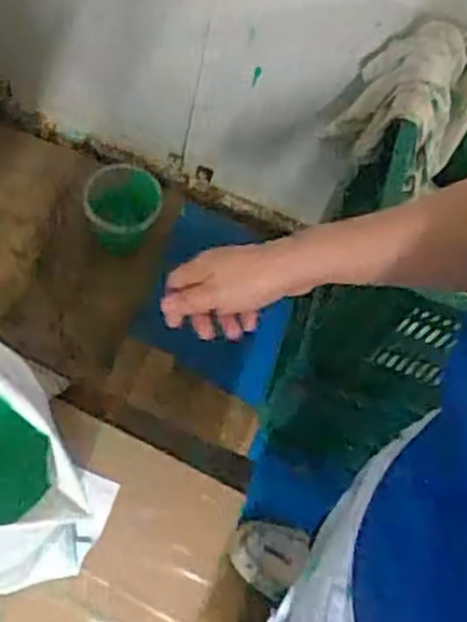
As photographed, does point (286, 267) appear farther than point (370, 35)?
No

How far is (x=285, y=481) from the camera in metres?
1.308

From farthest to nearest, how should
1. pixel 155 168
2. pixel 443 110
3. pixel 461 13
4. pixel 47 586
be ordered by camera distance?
pixel 155 168 → pixel 461 13 → pixel 443 110 → pixel 47 586

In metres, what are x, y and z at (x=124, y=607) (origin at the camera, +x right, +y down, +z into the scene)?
(-0.096, 0.250, 0.690)

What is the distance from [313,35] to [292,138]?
23.9cm

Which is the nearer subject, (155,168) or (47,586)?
(47,586)

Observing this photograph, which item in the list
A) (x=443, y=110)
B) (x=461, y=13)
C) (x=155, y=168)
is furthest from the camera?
(x=155, y=168)

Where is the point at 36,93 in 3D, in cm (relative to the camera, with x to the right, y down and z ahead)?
(-39.4, -43.5, 146.5)

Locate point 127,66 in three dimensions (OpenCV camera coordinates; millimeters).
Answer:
(-199, -466, 1406)

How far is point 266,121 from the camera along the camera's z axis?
128.9cm

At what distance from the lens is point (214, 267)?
0.616m

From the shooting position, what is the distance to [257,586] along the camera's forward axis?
1.218m

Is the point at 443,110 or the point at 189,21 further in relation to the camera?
the point at 189,21

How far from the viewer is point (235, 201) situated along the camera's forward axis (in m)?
1.515

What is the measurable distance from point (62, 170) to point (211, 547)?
40.11 inches

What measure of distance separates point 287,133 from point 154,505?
0.754 m

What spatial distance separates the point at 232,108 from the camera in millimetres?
1299

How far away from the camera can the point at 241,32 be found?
3.876ft

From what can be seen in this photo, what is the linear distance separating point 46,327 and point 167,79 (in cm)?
50.2

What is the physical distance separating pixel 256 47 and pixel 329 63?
14.0cm

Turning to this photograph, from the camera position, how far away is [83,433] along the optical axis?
0.737 m

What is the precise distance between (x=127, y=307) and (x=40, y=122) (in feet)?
1.410

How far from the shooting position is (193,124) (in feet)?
4.488
